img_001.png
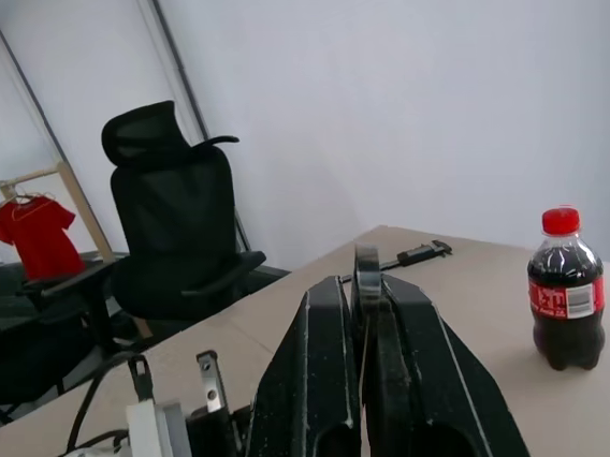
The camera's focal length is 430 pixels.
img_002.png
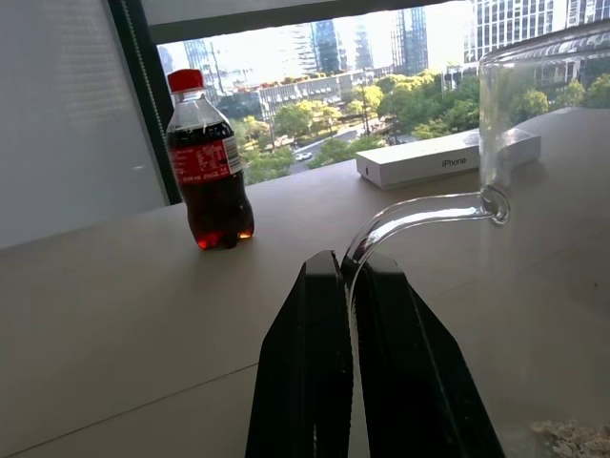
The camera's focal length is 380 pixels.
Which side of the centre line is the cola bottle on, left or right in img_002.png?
Left

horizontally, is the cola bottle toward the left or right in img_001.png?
Right

